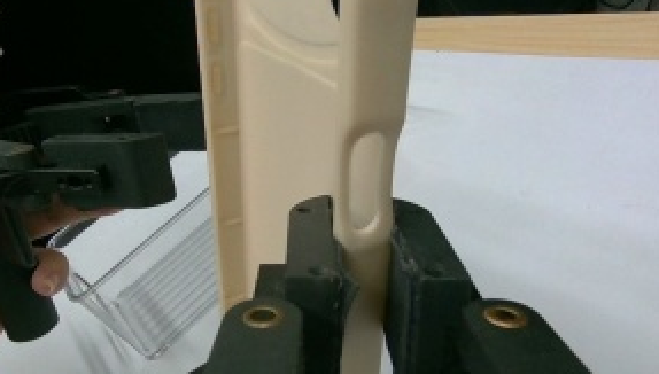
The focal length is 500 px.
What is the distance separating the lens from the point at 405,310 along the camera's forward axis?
78mm

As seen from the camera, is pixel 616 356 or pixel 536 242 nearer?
pixel 616 356

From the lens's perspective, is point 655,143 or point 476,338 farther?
point 655,143

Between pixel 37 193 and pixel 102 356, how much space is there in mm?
234

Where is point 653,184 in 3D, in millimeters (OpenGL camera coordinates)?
(172, 1, -270)

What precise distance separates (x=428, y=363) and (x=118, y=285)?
37.0cm

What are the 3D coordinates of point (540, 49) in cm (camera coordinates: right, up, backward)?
(18.4, 12.0, -44.7)

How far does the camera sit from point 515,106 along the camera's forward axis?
0.37 meters

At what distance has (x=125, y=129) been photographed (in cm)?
21.1

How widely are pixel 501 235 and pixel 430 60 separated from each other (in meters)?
0.24

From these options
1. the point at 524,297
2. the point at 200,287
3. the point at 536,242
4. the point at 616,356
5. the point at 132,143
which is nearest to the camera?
the point at 132,143

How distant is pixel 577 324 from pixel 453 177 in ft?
0.44

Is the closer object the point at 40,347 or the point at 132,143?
the point at 132,143

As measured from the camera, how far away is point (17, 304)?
0.23 metres

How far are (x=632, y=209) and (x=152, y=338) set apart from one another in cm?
30.5

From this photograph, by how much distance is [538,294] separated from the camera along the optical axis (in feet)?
0.82

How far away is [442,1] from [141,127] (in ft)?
4.77

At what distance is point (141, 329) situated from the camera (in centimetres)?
34.9

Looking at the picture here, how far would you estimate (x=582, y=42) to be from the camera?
0.43 meters

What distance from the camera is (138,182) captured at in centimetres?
15.2

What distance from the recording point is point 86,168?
0.504 ft

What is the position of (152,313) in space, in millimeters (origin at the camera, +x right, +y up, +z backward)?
(-130, -93, -359)

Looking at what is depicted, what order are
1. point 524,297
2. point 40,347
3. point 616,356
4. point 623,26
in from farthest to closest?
1. point 623,26
2. point 40,347
3. point 524,297
4. point 616,356
